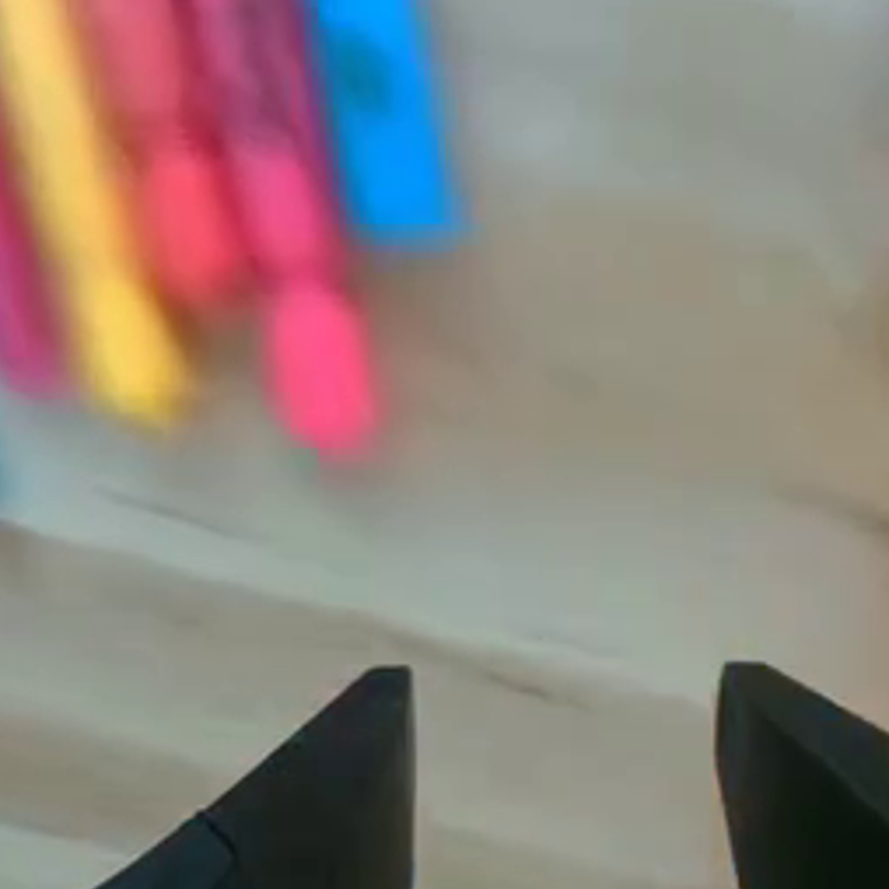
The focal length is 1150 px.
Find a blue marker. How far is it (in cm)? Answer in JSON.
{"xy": [372, 47], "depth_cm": 17.6}
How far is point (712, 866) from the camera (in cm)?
23.5
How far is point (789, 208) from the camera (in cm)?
19.0
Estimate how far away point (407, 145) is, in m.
0.181
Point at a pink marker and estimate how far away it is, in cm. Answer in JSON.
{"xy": [250, 1], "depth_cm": 17.7}
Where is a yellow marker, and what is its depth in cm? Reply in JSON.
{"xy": [71, 190], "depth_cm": 19.1}
